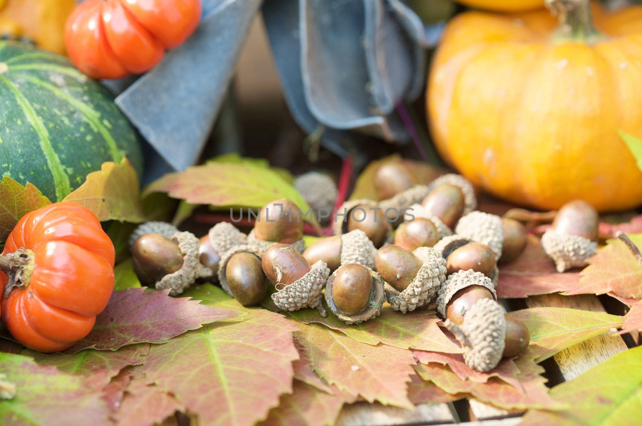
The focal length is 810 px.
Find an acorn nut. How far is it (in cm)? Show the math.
Pixel: (572, 235)
Endpoints: (558, 271), (585, 201)
Apparent span = sqrt((585 - 558)**2 + (271 - 201)**2) = 75 px
Actual span ~ 2.3 cm
Distance = focal length * actual span / apparent span = 810 * 2.3 / 75 = 24.8 cm
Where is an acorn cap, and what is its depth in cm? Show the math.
Pixel: (481, 335)
Endpoints: (480, 371), (483, 299)
Apparent span = sqrt((483 - 480)**2 + (371 - 299)**2) = 72 px
Actual span ~ 1.8 cm
Distance = focal length * actual span / apparent span = 810 * 1.8 / 72 = 20.2 cm
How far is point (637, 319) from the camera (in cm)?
22.1
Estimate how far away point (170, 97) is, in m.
0.284
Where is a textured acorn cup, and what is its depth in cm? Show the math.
Pixel: (355, 293)
Endpoints: (341, 266), (368, 320)
Apparent span = sqrt((368 - 341)**2 + (320 - 266)**2) = 60 px
Actual span ~ 1.6 cm
Distance = focal length * actual span / apparent span = 810 * 1.6 / 60 = 21.6 cm
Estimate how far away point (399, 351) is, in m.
0.216
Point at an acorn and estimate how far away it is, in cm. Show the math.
Pixel: (168, 261)
Endpoints: (132, 253), (211, 271)
Apparent span = sqrt((211 - 132)**2 + (271 - 253)**2) = 81 px
Actual span ~ 2.4 cm
Distance = focal length * actual span / apparent span = 810 * 2.4 / 81 = 24.0 cm
